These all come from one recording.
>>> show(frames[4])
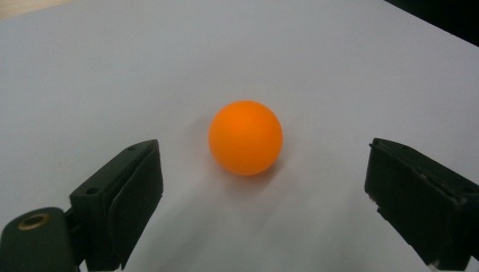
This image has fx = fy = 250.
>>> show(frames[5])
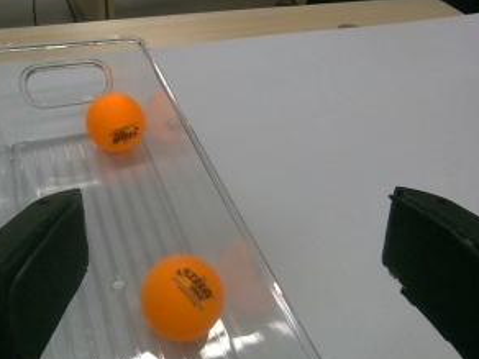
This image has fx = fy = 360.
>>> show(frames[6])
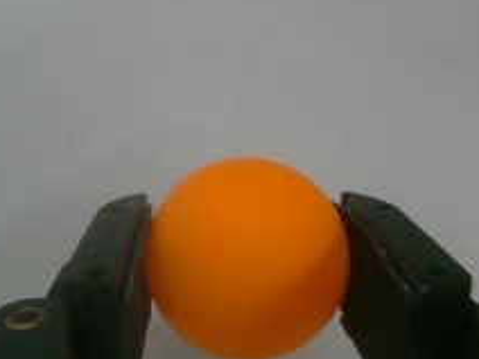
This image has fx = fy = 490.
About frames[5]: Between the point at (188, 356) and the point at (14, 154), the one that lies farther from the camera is the point at (14, 154).
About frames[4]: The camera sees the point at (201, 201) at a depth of thirteen centimetres.
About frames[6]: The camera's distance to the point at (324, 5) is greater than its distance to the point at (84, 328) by seventeen centimetres.
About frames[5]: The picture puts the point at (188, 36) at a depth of forty-one centimetres.
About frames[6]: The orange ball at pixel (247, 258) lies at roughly seven centimetres from the camera.
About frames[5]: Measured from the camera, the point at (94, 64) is twenty-two centimetres away.
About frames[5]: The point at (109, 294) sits nineteen centimetres from the camera.
